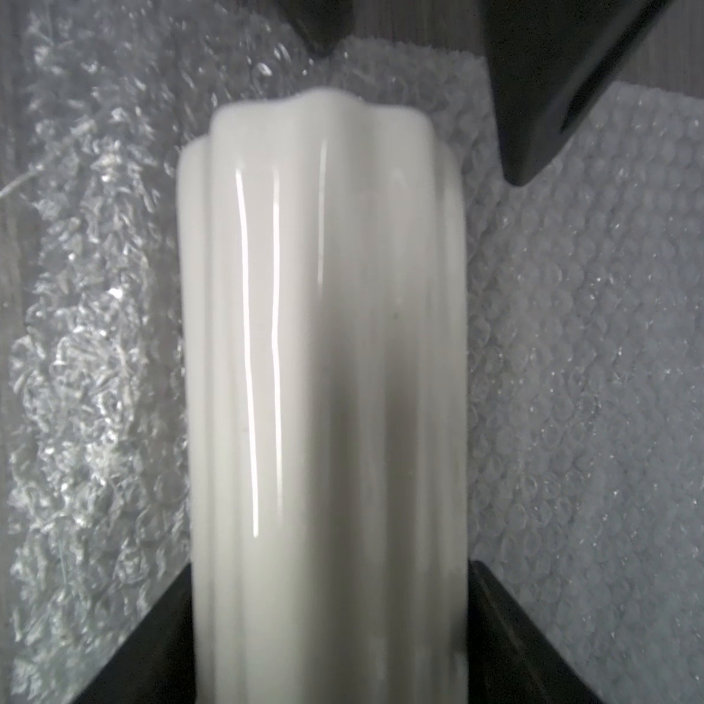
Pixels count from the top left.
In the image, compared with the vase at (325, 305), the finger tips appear lower.
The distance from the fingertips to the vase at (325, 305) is 7cm.
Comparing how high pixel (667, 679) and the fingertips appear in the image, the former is lower.
